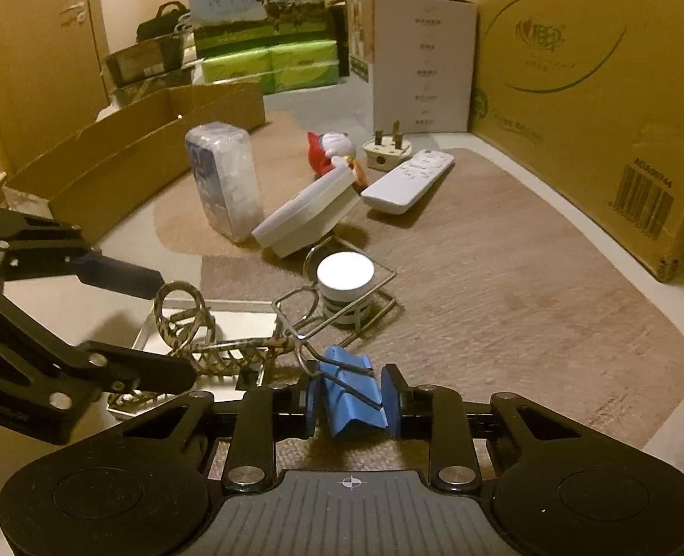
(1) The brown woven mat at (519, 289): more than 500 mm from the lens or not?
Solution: Nope.
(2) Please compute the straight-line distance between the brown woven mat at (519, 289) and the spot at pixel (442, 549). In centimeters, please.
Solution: ~21.0 cm.
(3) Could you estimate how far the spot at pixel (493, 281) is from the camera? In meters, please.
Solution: ~0.224 m.
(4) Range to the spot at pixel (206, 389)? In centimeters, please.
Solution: ~17.6 cm.
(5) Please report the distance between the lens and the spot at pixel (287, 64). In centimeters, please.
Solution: ~59.6 cm.
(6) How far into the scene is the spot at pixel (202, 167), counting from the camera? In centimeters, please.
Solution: ~23.6 cm.
